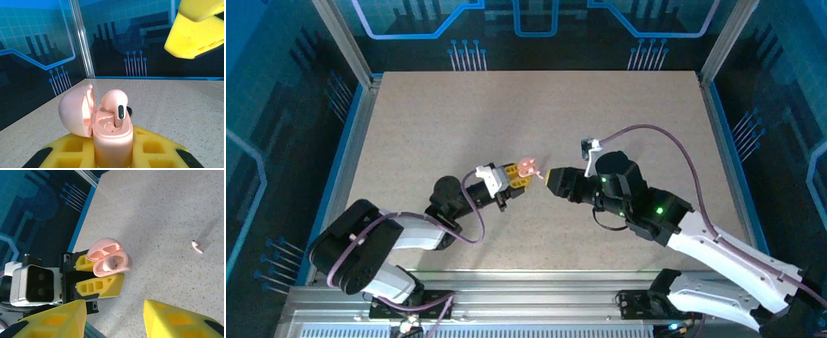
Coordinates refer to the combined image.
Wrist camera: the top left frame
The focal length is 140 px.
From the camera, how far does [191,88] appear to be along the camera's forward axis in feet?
1.693

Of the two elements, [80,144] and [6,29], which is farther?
[6,29]

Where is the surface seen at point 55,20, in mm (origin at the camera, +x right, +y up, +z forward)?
(-281, 318, 675)

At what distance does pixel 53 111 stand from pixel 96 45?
454 millimetres

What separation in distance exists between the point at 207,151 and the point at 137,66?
526 millimetres

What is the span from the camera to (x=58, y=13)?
2.251ft

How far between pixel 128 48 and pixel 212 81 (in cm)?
40.7

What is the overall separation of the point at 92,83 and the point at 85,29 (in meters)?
0.320

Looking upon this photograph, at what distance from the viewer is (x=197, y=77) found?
622 mm

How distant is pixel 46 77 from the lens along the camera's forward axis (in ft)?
2.096

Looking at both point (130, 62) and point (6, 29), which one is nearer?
point (6, 29)

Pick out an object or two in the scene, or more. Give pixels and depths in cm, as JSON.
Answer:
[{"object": "charging case", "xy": [112, 140], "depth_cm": 5.9}]

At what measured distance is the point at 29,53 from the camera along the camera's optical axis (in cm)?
56.8

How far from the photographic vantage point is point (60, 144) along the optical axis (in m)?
0.065

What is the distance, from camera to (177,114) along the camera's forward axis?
394mm

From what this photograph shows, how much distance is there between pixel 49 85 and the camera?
650 millimetres

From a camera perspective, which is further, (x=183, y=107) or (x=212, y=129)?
(x=183, y=107)

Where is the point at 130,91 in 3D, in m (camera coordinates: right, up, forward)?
(0.078, -0.033, 0.590)
